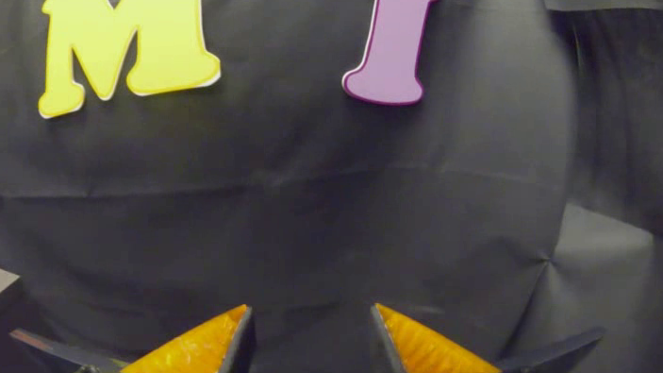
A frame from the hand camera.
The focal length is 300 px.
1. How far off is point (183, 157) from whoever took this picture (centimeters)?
roughly 44.8 cm
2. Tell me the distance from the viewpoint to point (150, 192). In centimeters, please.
roughly 45.9 cm
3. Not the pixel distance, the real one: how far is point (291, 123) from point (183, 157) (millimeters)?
roughly 187 mm
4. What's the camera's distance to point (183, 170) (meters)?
roughly 0.457 m
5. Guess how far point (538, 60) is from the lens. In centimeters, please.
roughly 39.3 cm
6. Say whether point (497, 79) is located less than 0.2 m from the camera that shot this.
no
